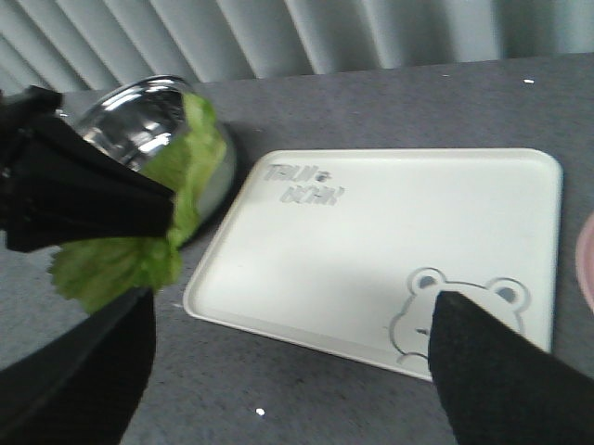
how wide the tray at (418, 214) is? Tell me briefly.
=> Around 38.1 centimetres across.
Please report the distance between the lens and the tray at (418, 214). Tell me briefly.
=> About 49.9 centimetres from the camera.
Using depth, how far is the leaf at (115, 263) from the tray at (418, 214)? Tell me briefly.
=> Close to 33.9 centimetres.
